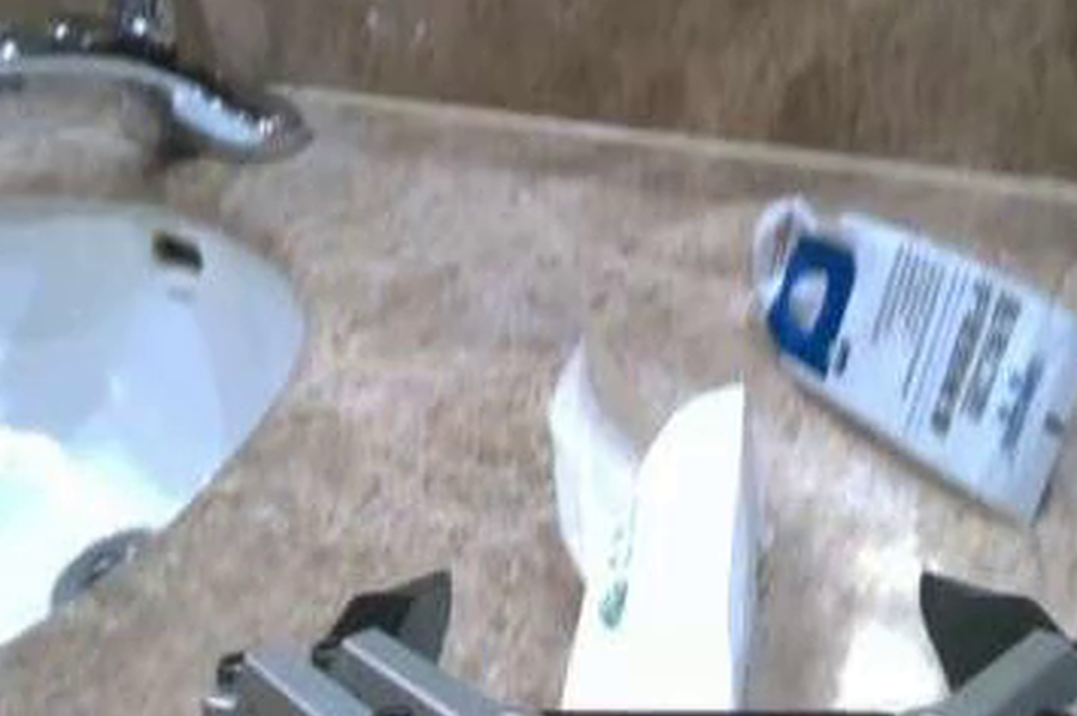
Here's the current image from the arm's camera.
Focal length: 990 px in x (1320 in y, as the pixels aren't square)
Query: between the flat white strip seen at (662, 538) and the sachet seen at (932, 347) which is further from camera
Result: the sachet
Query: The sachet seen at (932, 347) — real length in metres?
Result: 0.128 metres
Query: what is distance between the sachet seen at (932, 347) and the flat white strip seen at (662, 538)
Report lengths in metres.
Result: 0.116 metres
